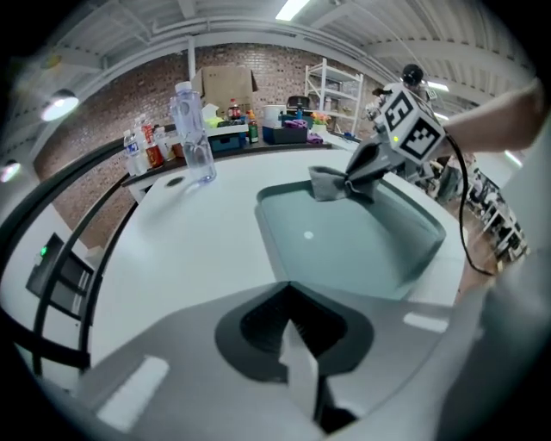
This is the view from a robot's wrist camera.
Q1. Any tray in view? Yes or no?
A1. yes

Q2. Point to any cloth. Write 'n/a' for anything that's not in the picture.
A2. x=327, y=183

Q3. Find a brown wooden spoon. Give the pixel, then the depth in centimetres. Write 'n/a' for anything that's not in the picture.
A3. n/a

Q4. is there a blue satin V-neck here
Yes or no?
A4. no

